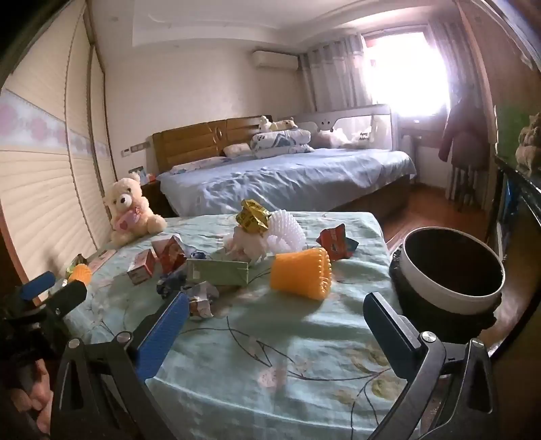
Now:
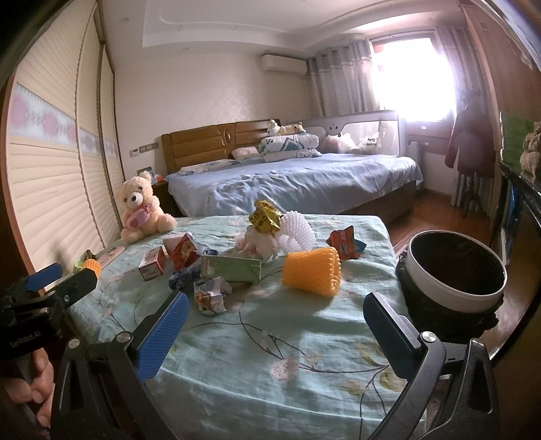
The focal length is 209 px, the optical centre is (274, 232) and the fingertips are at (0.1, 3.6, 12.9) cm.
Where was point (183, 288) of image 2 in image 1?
[170, 293]
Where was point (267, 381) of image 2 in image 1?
[255, 390]
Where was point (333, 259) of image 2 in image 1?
[322, 261]
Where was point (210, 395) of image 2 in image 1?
[198, 404]
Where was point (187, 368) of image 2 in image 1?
[175, 375]
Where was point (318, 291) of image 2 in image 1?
[307, 294]
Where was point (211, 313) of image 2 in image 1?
[198, 319]
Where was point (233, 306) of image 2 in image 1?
[221, 311]
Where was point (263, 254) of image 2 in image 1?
[251, 255]
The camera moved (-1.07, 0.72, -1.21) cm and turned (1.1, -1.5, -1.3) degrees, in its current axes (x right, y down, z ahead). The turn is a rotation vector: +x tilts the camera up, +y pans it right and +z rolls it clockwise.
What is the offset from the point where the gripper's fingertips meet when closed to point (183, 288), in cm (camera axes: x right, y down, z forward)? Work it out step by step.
Same point in image 1: (170, 293)
Lens distortion: too large to triangulate
Depth: about 30.6 cm
Right of the camera: about -14.8 cm
Down from the camera: about 9.0 cm
Offset = (right, down, depth) - fingertips = (-14.8, 9.0, 30.6) - (0.1, 3.6, 12.9) = (-14.9, 5.4, 17.7) cm
Between the fingers? no
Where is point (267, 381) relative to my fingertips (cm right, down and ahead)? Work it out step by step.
Same point in image 1: (255, 390)
Lens distortion: too large to triangulate
Depth: about 16.7 cm
Right of the camera: about -0.7 cm
Down from the camera: about 14.7 cm
Offset = (right, down, depth) - fingertips = (-0.7, 14.7, 16.7) - (0.1, 3.6, 12.9) = (-0.8, 11.1, 3.8) cm
Between the fingers? no
